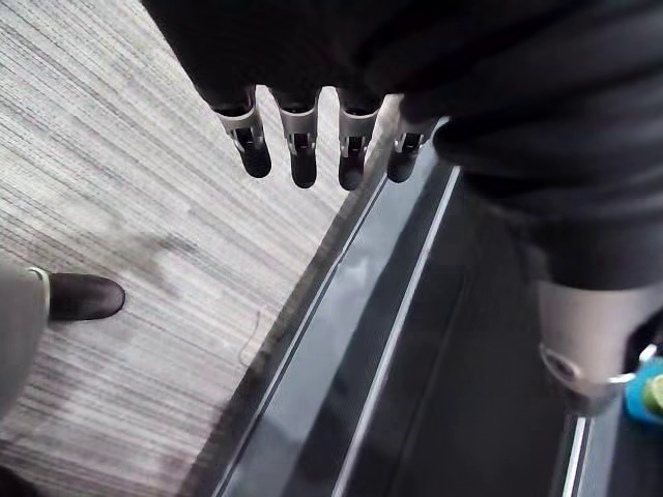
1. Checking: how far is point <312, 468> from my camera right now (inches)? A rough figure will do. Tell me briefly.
Relative to the camera, point <312, 468> sits at a depth of 21 inches.
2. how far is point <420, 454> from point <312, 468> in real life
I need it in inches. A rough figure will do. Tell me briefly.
From point <312, 468> to point <420, 454> it is 9 inches.
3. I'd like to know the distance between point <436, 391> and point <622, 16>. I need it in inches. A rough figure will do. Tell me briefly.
Taking depth into account, point <436, 391> and point <622, 16> are 28 inches apart.
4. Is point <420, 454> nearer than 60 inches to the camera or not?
Yes
